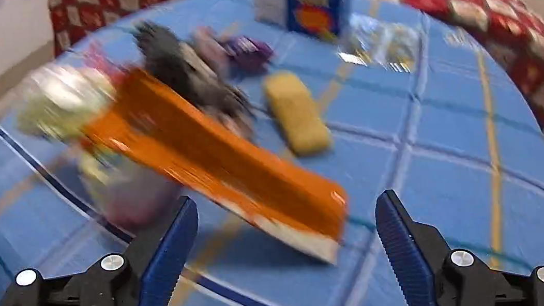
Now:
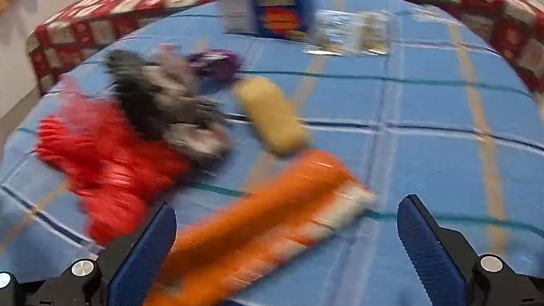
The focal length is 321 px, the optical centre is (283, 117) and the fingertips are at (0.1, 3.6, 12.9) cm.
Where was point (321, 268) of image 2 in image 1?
[329, 274]
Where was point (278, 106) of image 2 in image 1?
[305, 106]
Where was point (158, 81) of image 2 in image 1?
[192, 62]
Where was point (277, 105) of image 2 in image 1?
[304, 105]
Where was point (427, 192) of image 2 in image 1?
[432, 214]
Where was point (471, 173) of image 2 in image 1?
[477, 203]
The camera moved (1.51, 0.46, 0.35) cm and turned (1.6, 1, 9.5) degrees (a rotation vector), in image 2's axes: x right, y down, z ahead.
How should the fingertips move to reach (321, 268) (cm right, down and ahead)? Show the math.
Same point in image 1: (329, 274)
Lens distortion: too large to triangulate
Depth: about 14.9 cm
Right of the camera: about 1.9 cm
Down from the camera: about 7.7 cm
Offset = (right, down, depth) - fingertips = (1.9, 7.7, 14.9) - (0.1, 3.6, 12.9) = (1.8, 4.1, 2.0) cm
Would closing now pinch that exact spot? no
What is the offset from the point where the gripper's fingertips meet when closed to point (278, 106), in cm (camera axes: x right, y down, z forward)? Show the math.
Same point in image 1: (305, 106)
Lens distortion: small
Corrected for the turn = (305, 106) rotated by (-1.6, -1, -9.5) degrees = (298, 112)
Parallax in x = 298 - 278 = 20 px
Pixels from centre = 298 - 283 = 15 px
Depth = (focal length * move right - pixels from centre * move ahead) / parallax = (321 * 1.51 - 15 * 0.35) / 20 = (484.71 - 5.25) / 20 = 479.46 / 20 = 24.0 cm
Right of the camera = (x - centre x) * depth / focal length = (278 - 283) * 24.0 / 321 = -0.4 cm
Down from the camera = (y - centre y) * depth / focal length = (106 - 117) * 24.0 / 321 = -0.8 cm
Offset = (right, down, depth) - fingertips = (-0.4, -0.8, 24.0) - (0.1, 3.6, 12.9) = (-0.5, -4.4, 11.1) cm
Would closing now pinch that exact spot? no
